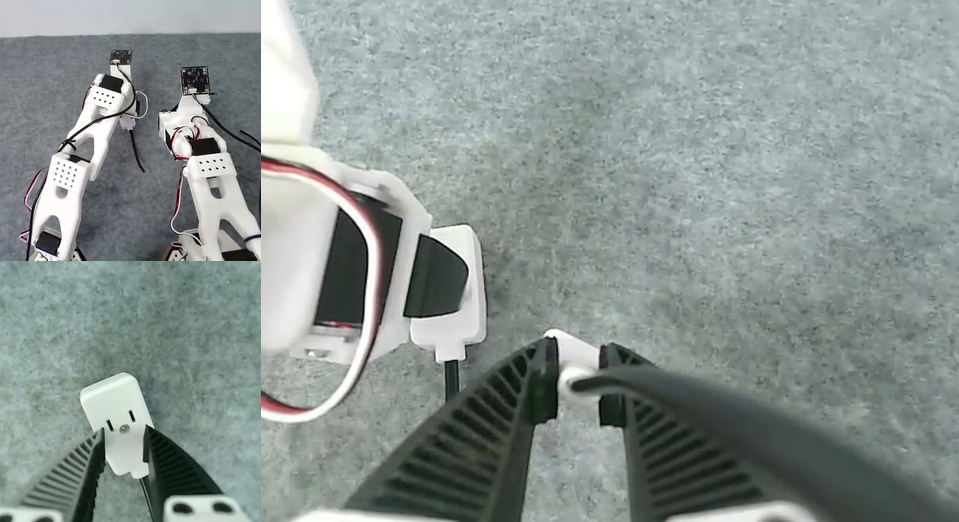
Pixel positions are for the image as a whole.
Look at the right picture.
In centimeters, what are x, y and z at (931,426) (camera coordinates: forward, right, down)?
(21.2, 12.4, 6.4)

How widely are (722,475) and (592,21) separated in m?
0.271

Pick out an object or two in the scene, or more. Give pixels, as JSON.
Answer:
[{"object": "small white plug", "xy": [565, 346]}]

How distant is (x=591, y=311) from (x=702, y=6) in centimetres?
18.2

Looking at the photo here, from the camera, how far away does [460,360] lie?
233mm

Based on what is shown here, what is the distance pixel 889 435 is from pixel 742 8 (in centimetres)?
22.3

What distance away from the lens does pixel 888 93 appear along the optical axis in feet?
0.875

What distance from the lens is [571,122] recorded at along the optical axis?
0.274m

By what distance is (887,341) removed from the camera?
224mm

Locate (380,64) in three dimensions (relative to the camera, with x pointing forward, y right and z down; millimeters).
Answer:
(296, -127, -109)

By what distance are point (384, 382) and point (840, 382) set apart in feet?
0.624

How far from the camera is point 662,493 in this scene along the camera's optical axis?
0.279ft

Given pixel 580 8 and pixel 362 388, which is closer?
pixel 362 388

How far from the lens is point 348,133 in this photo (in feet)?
0.921

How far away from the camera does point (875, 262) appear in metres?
0.237

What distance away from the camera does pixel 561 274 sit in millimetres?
244

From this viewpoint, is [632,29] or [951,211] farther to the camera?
[632,29]

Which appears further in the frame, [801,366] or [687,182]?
[687,182]
